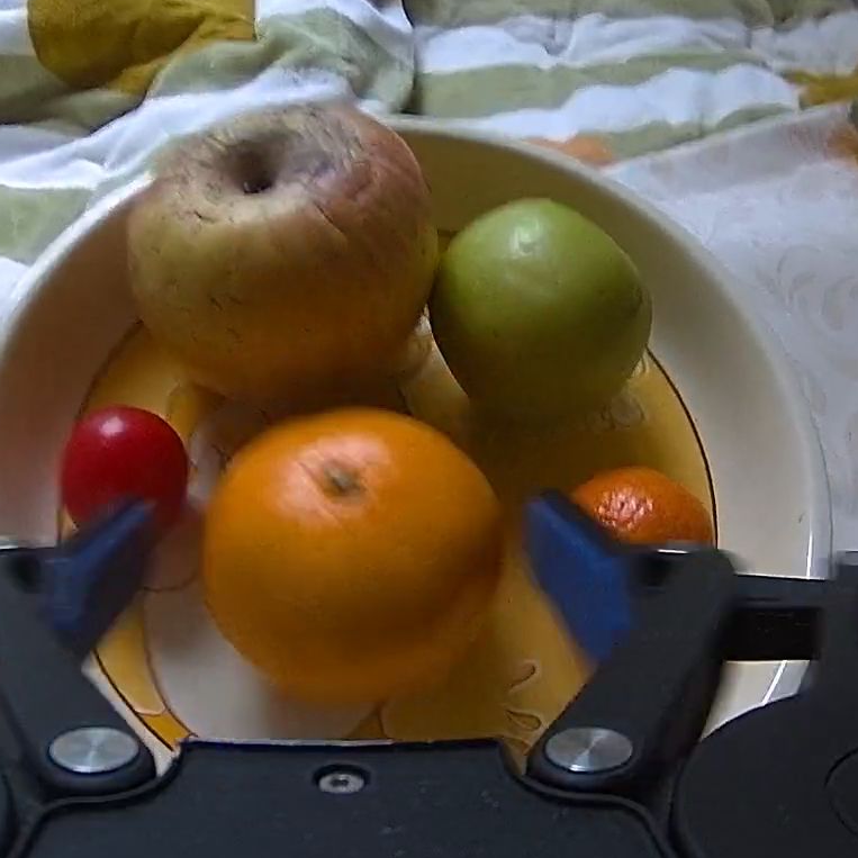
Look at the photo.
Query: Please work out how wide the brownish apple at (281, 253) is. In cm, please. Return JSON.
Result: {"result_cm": 6.6}
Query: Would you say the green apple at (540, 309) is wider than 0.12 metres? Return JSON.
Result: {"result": false}
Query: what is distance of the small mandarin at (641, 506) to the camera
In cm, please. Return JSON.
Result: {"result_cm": 15.7}
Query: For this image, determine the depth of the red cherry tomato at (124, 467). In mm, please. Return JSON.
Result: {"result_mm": 166}
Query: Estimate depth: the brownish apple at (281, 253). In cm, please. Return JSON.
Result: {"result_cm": 16.4}
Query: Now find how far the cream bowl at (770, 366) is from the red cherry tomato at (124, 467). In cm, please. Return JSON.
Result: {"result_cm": 15.1}
